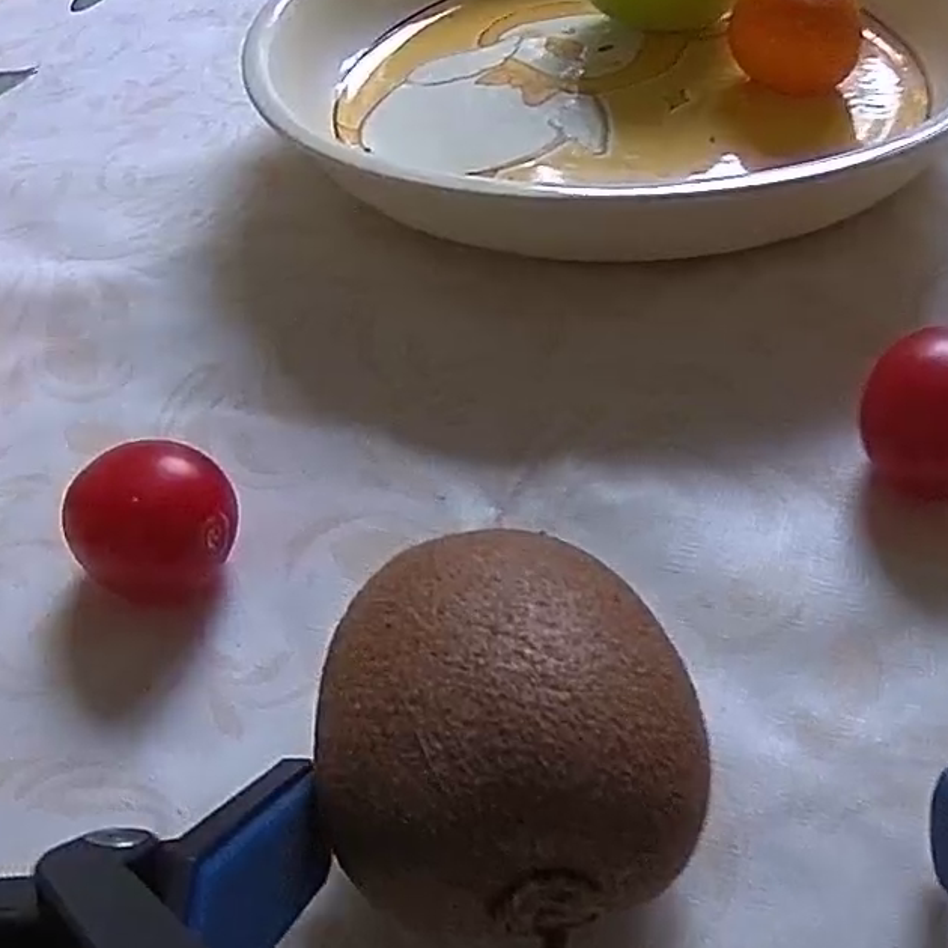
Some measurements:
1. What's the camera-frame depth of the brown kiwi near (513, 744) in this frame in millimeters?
Approximately 112 millimetres.
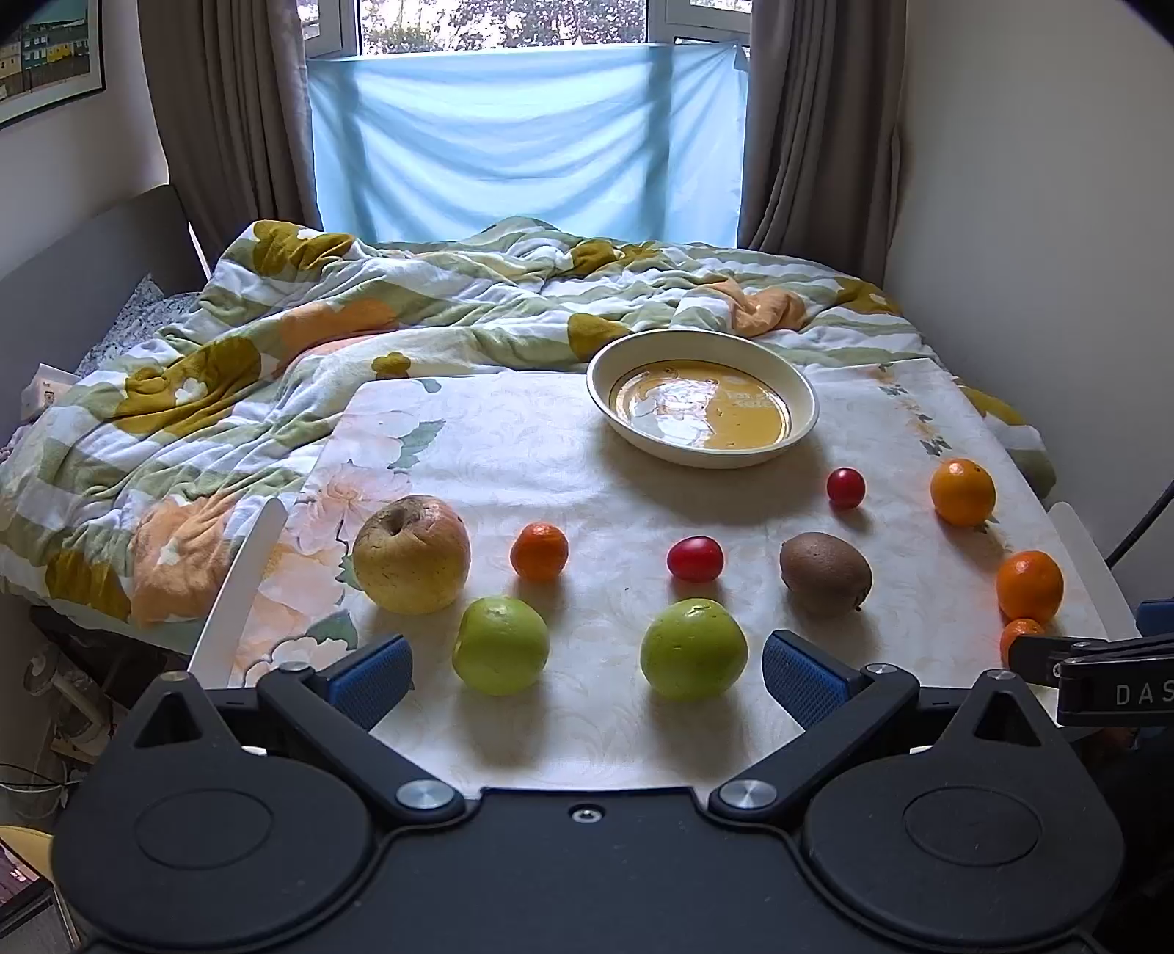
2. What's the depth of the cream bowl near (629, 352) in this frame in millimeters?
Approximately 495 millimetres.
